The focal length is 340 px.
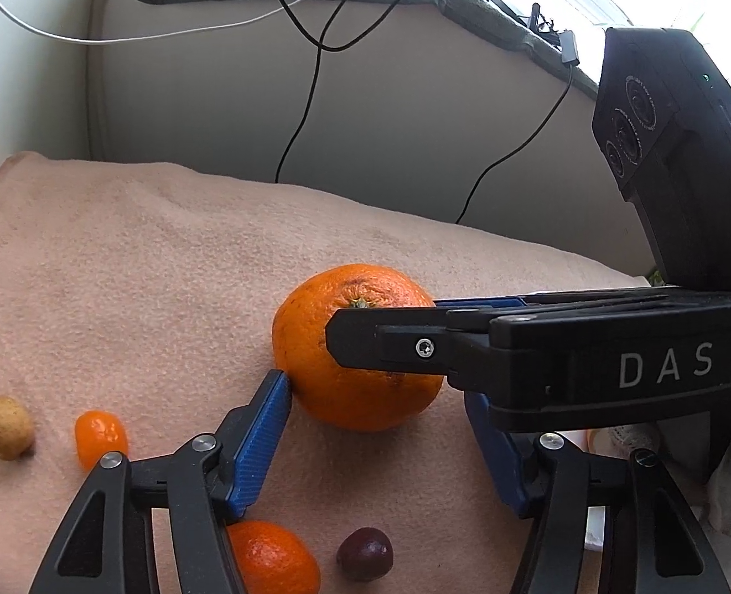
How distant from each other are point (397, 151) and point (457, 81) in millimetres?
107

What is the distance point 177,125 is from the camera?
300 mm

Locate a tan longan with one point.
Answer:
[5,427]

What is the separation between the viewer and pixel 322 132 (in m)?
0.332

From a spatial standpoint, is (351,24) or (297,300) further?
(351,24)

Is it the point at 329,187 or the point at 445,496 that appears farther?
the point at 329,187

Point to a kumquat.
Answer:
(99,438)

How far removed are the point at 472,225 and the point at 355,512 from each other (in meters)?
0.421

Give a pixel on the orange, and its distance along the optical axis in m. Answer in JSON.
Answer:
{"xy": [330, 394], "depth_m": 0.116}

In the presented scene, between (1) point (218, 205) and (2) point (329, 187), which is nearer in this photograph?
(1) point (218, 205)

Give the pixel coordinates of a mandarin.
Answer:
(270,571)

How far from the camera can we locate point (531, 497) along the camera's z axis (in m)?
0.061

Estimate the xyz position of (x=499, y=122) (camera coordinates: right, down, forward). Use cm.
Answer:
(15.6, -20.5, 33.9)

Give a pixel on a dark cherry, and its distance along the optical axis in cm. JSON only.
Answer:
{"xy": [364, 553], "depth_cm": 9.8}

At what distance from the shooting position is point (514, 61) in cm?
28.3

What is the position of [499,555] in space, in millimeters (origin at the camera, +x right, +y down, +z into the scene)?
(64, 128, 122)

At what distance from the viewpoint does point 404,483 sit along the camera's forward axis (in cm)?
13.8

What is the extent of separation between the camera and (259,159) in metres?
0.347

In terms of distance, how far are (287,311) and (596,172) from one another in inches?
20.23

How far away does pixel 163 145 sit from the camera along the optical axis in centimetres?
31.5

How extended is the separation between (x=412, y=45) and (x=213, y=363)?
1.063ft

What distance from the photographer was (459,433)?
0.162 meters
